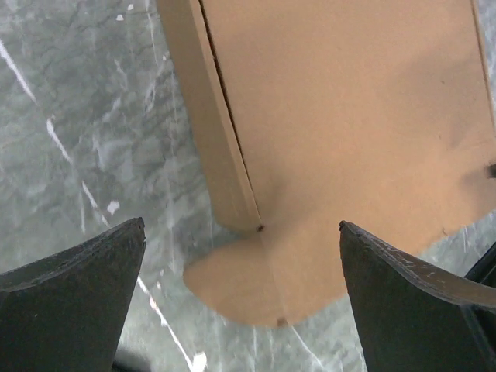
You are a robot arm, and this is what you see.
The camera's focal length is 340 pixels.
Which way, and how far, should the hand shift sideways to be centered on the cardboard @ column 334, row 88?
Right 0.056 metres.
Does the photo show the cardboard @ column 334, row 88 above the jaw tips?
Yes.
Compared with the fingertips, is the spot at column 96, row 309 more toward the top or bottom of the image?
Bottom.
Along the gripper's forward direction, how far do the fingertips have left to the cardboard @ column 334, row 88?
About 0.104 metres.
